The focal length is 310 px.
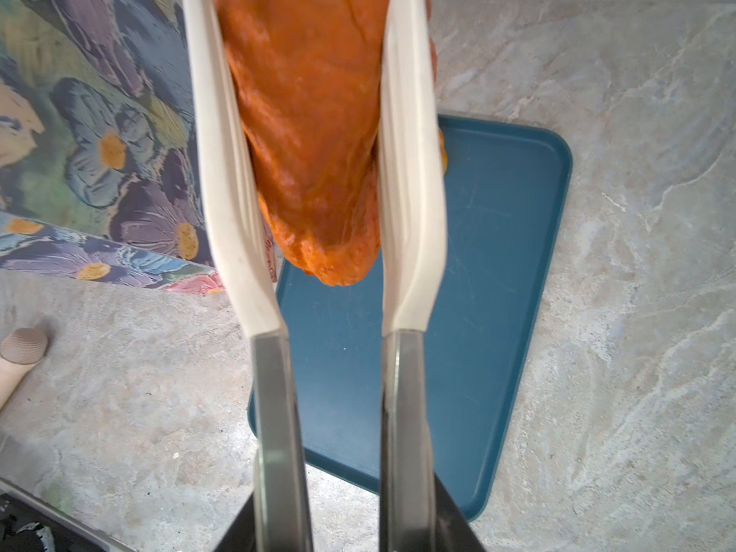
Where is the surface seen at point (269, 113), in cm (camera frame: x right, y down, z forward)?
(-2.8, -4.2, 8.7)

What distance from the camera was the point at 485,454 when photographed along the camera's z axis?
31.1 centimetres

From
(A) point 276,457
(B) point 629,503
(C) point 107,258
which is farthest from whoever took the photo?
(B) point 629,503

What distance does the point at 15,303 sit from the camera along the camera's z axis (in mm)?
433

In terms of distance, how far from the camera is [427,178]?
0.074m

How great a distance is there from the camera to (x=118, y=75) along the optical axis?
17.8 cm

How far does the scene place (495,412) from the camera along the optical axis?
314 millimetres

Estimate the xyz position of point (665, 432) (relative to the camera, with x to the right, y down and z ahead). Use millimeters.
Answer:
(270, 134, 298)

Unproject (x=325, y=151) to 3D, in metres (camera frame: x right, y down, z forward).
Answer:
(-0.013, -0.035, 0.094)

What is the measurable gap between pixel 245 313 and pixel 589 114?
1.323 ft

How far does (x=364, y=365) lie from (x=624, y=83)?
372 mm

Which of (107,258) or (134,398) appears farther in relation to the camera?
(134,398)

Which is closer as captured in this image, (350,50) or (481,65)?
(350,50)

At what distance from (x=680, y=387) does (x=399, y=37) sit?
1.261 feet

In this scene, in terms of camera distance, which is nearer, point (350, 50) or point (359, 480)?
point (350, 50)

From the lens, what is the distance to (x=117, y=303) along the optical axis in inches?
15.94

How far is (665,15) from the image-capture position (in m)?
0.345

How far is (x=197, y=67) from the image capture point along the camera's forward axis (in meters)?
0.073

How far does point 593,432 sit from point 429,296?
0.335m

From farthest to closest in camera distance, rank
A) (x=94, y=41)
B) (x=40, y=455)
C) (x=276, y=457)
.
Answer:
(x=40, y=455), (x=94, y=41), (x=276, y=457)

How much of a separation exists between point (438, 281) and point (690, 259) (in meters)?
0.368

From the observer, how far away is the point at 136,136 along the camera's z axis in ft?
0.607

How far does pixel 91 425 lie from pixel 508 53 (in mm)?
679
